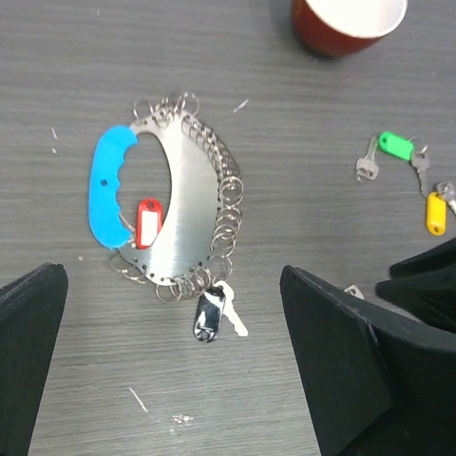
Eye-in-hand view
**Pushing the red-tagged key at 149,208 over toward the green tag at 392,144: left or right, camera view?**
right

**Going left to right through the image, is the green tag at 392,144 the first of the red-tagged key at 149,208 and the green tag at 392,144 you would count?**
no

